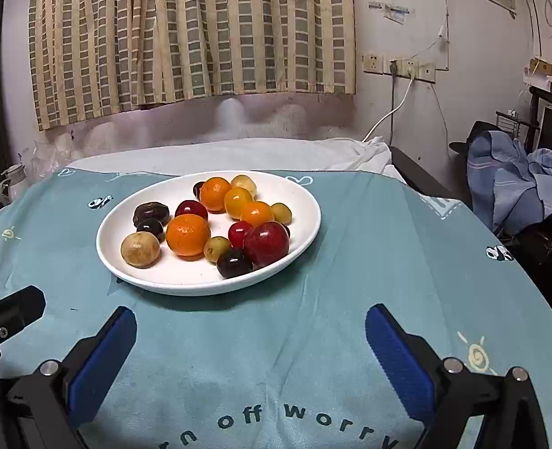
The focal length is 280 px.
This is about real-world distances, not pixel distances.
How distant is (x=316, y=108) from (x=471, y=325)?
40.77 inches

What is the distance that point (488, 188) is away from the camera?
0.741m

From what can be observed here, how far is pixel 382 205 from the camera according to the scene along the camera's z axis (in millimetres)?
332

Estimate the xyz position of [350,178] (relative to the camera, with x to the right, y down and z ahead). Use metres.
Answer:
(0.111, -0.068, 0.402)

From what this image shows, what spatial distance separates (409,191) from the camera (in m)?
0.373

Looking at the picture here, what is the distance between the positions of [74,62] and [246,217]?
4.051 ft

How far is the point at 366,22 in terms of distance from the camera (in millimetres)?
858

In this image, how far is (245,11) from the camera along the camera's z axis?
30.17 inches

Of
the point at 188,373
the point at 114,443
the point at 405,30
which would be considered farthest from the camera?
the point at 405,30

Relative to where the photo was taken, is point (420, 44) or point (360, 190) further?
point (420, 44)

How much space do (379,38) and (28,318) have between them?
1260 millimetres

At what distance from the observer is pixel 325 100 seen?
3.389ft

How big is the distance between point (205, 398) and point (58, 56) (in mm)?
1387

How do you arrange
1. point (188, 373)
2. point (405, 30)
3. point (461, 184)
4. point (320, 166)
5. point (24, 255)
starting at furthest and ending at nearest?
point (461, 184), point (405, 30), point (320, 166), point (24, 255), point (188, 373)

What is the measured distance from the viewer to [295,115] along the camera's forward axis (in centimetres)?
106.8

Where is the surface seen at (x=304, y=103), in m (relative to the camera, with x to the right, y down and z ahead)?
(0.121, -0.486, 1.041)

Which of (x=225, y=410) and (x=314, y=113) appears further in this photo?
(x=314, y=113)

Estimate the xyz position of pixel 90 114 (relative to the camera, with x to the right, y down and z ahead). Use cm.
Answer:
(-83.2, -50.7, 98.1)

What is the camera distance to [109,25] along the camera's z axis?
0.724 meters

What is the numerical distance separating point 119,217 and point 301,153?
0.370 m

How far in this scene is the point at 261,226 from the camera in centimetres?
24.4

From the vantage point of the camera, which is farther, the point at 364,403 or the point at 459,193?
the point at 459,193

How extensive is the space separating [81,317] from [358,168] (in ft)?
1.494
